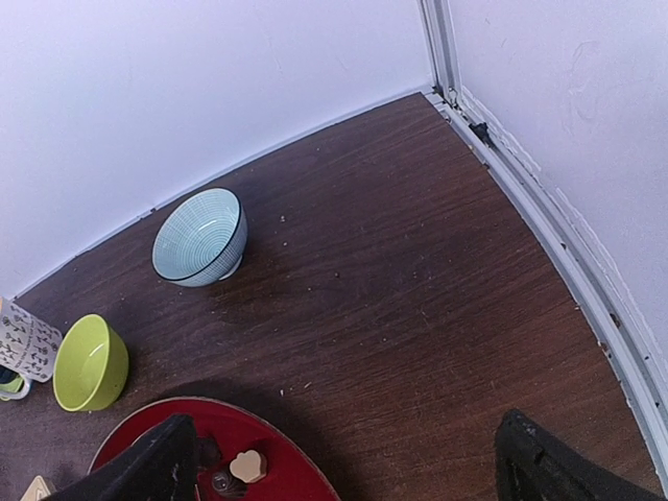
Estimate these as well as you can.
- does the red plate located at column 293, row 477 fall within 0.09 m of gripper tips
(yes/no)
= no
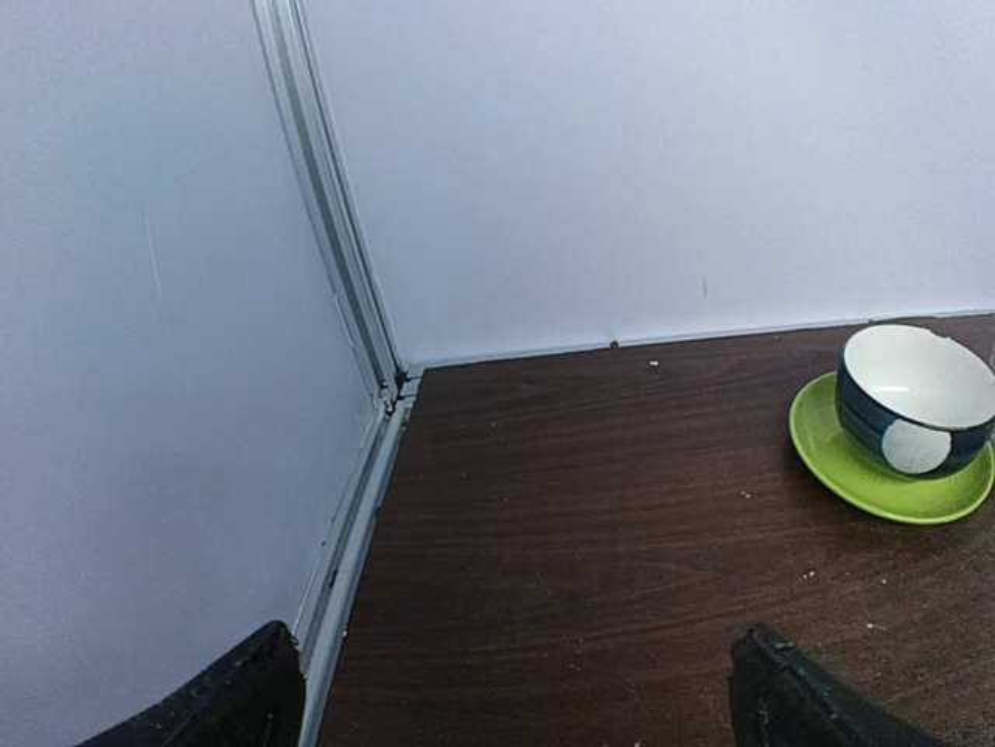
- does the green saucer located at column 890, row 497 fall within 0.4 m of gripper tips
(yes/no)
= yes
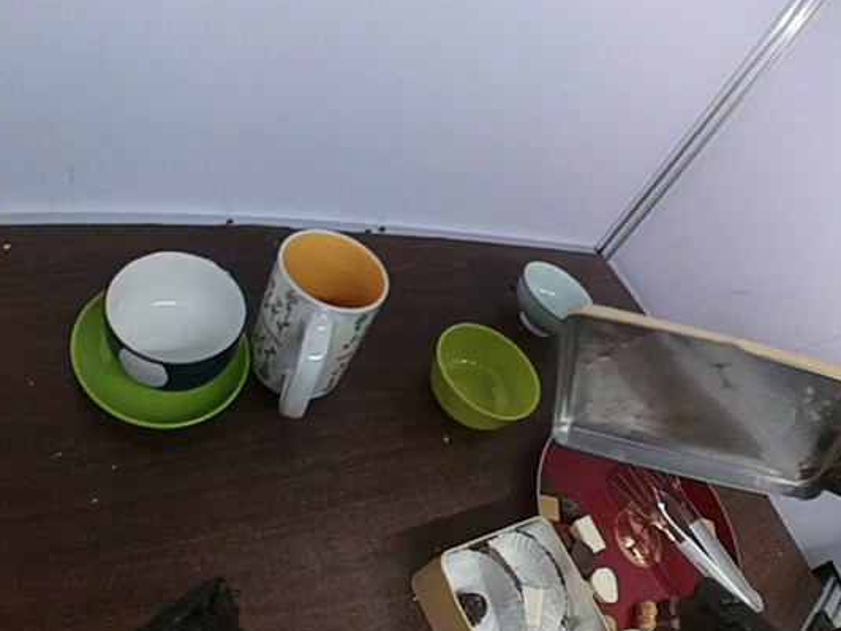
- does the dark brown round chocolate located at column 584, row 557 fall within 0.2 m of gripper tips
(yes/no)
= no
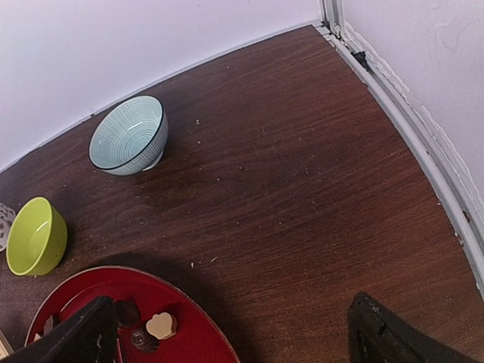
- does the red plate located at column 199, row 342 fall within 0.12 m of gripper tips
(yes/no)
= no
